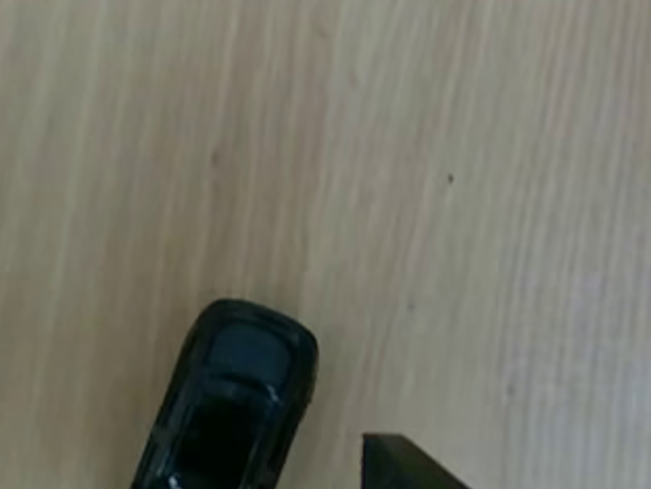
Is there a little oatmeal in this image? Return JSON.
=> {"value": false}
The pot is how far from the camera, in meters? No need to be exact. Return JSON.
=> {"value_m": null}
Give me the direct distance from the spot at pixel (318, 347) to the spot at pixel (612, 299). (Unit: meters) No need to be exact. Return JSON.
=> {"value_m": 0.07}
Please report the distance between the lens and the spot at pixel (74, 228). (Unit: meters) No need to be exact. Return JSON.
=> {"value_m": 0.18}
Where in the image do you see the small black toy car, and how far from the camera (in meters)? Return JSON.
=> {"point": [209, 462], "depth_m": 0.16}
